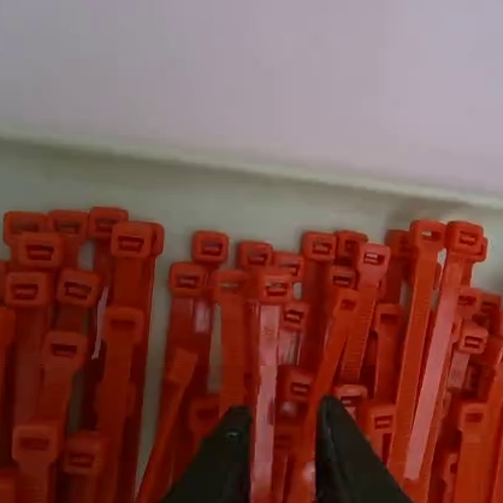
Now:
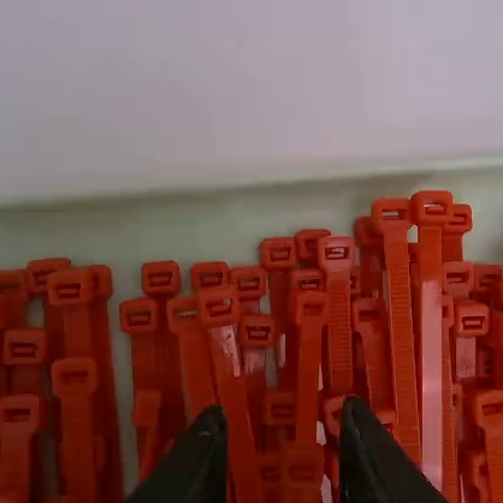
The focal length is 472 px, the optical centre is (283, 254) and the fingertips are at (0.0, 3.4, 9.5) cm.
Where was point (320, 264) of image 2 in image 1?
[357, 265]
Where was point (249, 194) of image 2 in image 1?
[303, 186]
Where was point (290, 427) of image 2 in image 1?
[304, 404]
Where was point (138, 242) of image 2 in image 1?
[193, 209]
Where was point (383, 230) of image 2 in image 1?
[419, 248]
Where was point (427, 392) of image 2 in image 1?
[424, 394]
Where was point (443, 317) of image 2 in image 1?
[451, 333]
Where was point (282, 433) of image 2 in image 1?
[296, 409]
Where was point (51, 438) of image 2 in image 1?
[81, 375]
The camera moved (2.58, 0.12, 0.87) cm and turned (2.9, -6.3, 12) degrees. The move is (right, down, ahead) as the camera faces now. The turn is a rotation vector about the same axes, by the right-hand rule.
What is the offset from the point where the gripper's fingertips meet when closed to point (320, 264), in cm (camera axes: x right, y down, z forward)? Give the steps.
In image 1: (357, 265)
Lens distortion: small
Without the rotation = (357, 265) rotated by (-2.9, 6.3, -12) degrees = (414, 268)
Shift in x = 414 - 320 = 94 px
Pixels from centre = 414 - 283 = 131 px
Depth = (focal length · move right - pixels from centre · move ahead) / shift = (472 · 2.58 - 131 · 0.87) / 94 = (1217.76 - 113.97) / 94 = 1103.79 / 94 = 11.7 cm
Right of the camera = (x - centre x) · depth / focal length = (320 - 283) · 11.7 / 472 = 0.9 cm
Down from the camera = (y - centre y) · depth / focal length = (264 - 254) · 11.7 / 472 = 0.2 cm
From the fingertips = (right, down, depth) - fingertips = (0.9, 0.2, 11.7) - (0.0, 3.4, 9.5) = (0.9, -3.2, 2.2) cm
Between the fingers? no
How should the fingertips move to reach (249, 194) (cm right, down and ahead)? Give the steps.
In image 1: (303, 186)
Lens distortion: small
Without the rotation = (303, 186) rotated by (-2.9, 6.3, -12) degrees = (343, 201)
Shift in x = 343 - 249 = 94 px
Pixels from centre = 343 - 283 = 60 px
Depth = (focal length · move right - pixels from centre · move ahead) / shift = (472 · 2.58 - 60 · 0.87) / 94 = (1217.76 - 52.2) / 94 = 1165.56 / 94 = 12.4 cm
Right of the camera = (x - centre x) · depth / focal length = (249 - 283) · 12.4 / 472 = -0.9 cm
Down from the camera = (y - centre y) · depth / focal length = (194 - 254) · 12.4 / 472 = -1.6 cm
From the fingertips = (right, down, depth) - fingertips = (-0.9, -1.6, 12.4) - (0.0, 3.4, 9.5) = (-0.9, -5.0, 2.9) cm
Between the fingers? no
